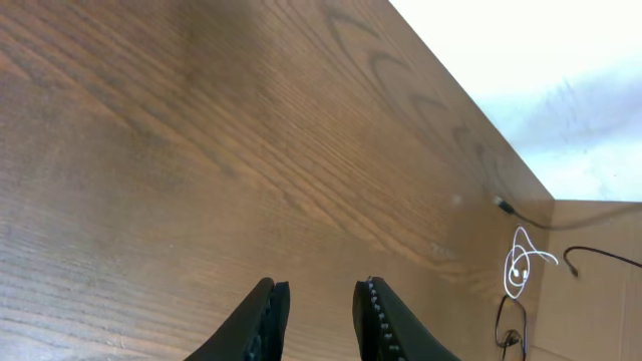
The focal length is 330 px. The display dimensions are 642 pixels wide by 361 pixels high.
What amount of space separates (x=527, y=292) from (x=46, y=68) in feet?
3.262

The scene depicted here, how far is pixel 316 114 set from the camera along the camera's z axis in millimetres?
409

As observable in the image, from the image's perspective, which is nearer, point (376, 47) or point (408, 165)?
point (376, 47)

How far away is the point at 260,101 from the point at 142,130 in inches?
4.86

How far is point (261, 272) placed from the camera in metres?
0.363

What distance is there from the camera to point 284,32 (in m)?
0.380

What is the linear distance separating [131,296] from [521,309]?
859 millimetres

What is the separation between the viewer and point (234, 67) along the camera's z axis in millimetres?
343

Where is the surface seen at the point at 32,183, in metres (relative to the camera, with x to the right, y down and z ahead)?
(-0.221, 0.001, 0.245)

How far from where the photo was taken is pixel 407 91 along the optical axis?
0.520 meters

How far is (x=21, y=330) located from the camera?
9.51 inches

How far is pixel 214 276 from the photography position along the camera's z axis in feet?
1.083

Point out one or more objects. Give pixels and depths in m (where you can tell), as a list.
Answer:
- white wall (562, 70): 0.516 m
- brown panel (602, 301): 0.781 m
- white cable (520, 267)

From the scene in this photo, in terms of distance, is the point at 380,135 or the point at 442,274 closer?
the point at 380,135

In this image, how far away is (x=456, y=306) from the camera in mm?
612

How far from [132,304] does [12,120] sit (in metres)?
0.172

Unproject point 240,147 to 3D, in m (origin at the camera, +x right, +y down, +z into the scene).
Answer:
(-0.088, -0.035, 0.347)

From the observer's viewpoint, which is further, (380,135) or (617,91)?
(617,91)
